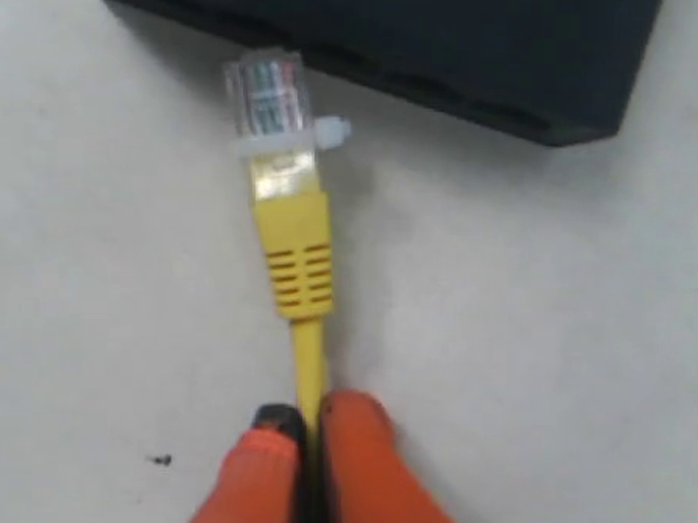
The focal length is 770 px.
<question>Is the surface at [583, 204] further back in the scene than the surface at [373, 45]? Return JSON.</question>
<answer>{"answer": true}</answer>
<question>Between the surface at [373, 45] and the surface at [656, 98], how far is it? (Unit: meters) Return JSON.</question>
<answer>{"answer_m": 0.057}</answer>
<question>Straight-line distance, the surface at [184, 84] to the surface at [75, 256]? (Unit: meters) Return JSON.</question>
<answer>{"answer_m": 0.034}</answer>
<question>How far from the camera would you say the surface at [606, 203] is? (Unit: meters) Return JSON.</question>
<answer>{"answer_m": 0.138}</answer>
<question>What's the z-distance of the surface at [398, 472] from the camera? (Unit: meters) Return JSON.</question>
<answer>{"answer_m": 0.093}</answer>
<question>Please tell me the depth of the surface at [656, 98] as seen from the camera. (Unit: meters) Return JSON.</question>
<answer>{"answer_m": 0.138}</answer>
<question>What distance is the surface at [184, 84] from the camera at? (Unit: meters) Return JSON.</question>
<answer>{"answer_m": 0.128}</answer>
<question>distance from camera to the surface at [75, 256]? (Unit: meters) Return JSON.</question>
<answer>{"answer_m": 0.127}</answer>
